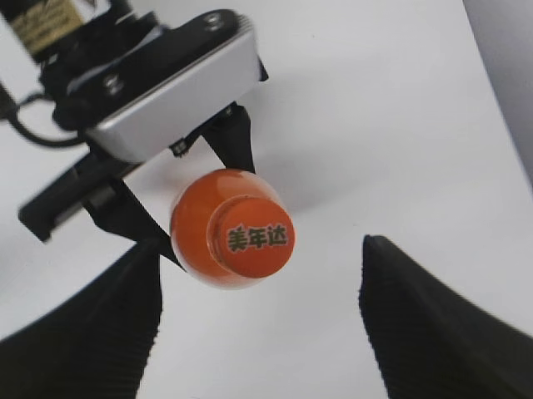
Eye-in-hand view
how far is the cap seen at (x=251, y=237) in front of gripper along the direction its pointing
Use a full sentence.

In the gripper's forward direction, the gap from the tips to the cap seen at (x=251, y=237) measures 2.7 centimeters.

